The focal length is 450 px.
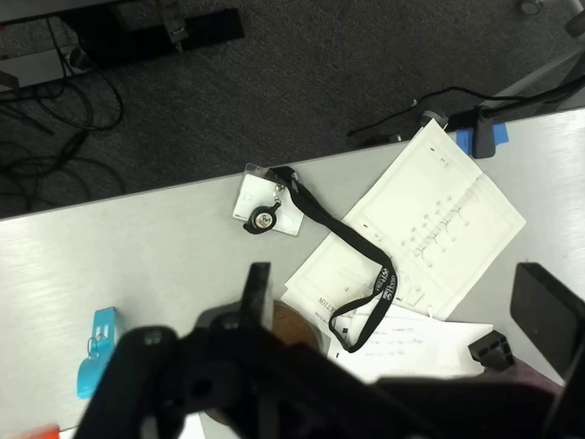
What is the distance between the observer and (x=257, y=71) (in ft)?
4.05

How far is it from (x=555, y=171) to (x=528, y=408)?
63.2cm

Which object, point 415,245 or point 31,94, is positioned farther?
point 31,94

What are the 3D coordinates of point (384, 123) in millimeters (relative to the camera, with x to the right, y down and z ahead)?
(274, -285, 1322)

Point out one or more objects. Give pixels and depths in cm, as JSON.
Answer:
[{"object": "black lanyard", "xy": [362, 243], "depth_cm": 56.4}]

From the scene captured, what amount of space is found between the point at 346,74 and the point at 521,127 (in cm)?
75.8

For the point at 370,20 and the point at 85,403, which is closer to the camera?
the point at 85,403

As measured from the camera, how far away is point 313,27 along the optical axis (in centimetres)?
124.1

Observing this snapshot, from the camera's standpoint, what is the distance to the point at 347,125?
1306mm

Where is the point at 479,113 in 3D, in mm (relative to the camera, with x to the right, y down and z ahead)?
(238, -135, 563)

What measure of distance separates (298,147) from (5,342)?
0.92m

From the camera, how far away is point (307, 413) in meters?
0.08

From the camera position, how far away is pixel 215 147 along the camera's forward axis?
4.101 ft

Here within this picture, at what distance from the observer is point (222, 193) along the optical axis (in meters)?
0.54

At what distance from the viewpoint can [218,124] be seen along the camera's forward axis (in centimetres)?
124.0

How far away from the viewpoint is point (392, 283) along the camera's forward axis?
0.58 metres

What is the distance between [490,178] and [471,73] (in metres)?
0.88

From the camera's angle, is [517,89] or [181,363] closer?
[181,363]
